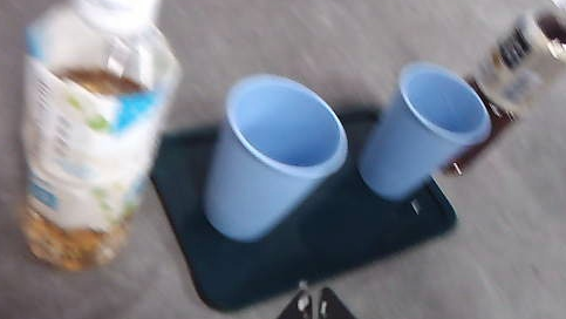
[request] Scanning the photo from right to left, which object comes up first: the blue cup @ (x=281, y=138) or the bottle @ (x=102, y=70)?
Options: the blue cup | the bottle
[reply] the blue cup
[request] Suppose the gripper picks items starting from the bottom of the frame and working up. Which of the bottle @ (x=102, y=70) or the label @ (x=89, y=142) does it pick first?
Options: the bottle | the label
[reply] the label
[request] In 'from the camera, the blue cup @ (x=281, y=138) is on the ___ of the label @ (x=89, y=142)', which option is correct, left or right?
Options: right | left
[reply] right
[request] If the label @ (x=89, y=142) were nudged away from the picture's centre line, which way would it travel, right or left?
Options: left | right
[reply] left
